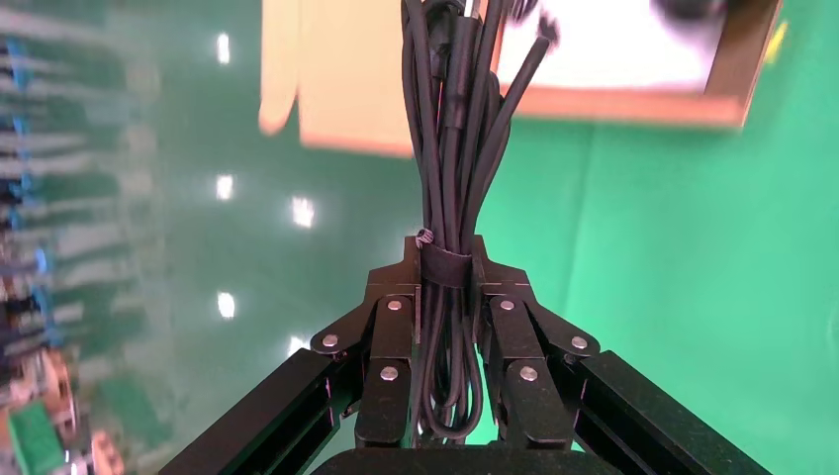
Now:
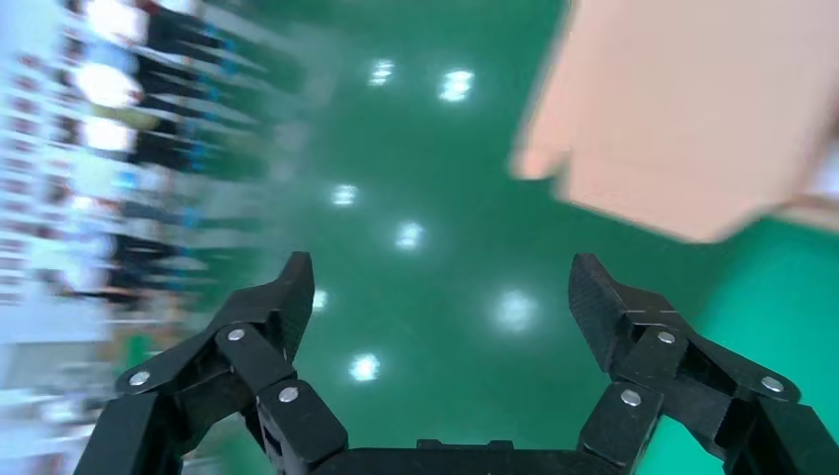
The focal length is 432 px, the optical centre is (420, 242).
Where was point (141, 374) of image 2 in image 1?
on the gripper
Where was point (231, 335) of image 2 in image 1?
on the gripper
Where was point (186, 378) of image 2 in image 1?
on the gripper
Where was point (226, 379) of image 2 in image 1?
on the gripper
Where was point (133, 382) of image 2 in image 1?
on the gripper
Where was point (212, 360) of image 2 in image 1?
on the gripper
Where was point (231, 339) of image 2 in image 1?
on the gripper
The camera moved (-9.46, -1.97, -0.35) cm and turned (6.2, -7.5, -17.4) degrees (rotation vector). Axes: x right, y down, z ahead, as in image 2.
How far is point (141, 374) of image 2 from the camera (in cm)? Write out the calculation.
Match in image 1: it moves with the camera, so can't triangulate
Depth ~ 9.5 cm
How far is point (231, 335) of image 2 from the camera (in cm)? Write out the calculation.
Match in image 1: it moves with the camera, so can't triangulate
Depth ~ 10.7 cm
